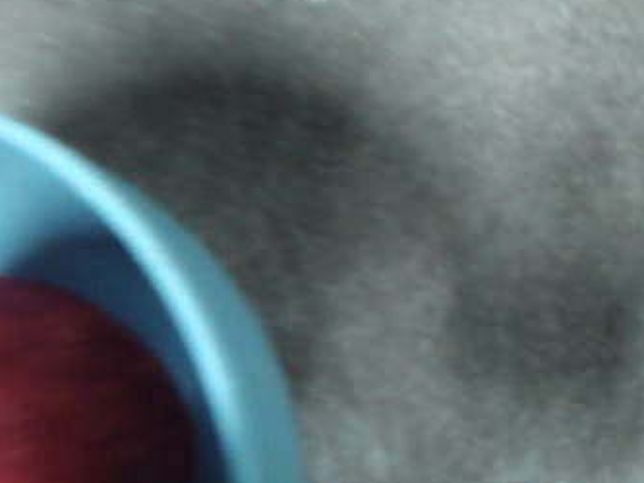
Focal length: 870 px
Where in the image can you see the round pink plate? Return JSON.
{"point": null}
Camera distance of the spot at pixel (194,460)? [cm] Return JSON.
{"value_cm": 14.2}
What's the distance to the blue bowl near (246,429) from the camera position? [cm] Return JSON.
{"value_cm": 10.0}
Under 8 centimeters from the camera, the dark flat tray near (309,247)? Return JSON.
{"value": null}
